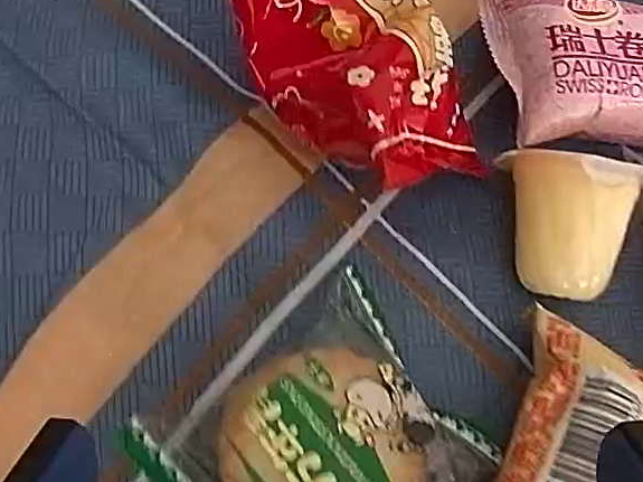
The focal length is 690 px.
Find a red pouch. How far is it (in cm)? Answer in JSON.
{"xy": [356, 65], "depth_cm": 15.7}
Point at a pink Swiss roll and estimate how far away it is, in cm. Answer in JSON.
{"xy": [620, 74], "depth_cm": 19.3}
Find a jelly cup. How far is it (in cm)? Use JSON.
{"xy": [570, 223], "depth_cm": 17.9}
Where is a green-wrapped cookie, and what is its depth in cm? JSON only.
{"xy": [317, 469], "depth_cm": 15.1}
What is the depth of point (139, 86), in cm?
19.5
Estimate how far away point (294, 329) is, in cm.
18.0
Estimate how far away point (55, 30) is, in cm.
19.6
